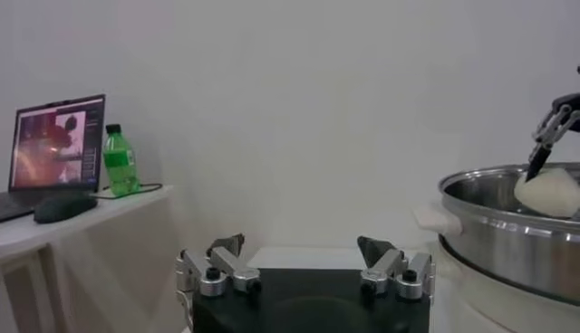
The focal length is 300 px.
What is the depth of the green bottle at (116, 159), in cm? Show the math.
Actual size: about 6.1 cm
Edges: (105, 162), (132, 156)
Size in pixels = sqrt((132 - 105)^2 + (162 - 156)^2) = 28 px
Distance = focal length * actual size / size in pixels = 300 * 6.1 / 28 = 65.4 cm
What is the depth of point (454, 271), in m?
0.363
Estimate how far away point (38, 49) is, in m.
0.950
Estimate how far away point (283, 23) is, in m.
0.711
